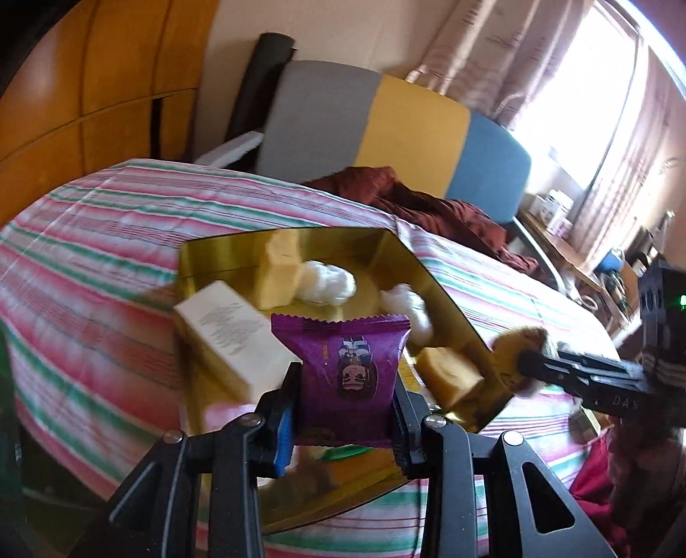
[INFO] deeper object, the sock at x=514, y=356 vs the surface at x=196, y=162: the surface at x=196, y=162
[INFO] nearest to cam (the gold box at x=446, y=300|the purple snack packet at x=347, y=368): the purple snack packet
[INFO] measured depth of the surface at x=183, y=416: 13.1 centimeters
[INFO] 3D distance between the gold box at x=446, y=300 and the surface at x=183, y=416: 27.6 centimeters
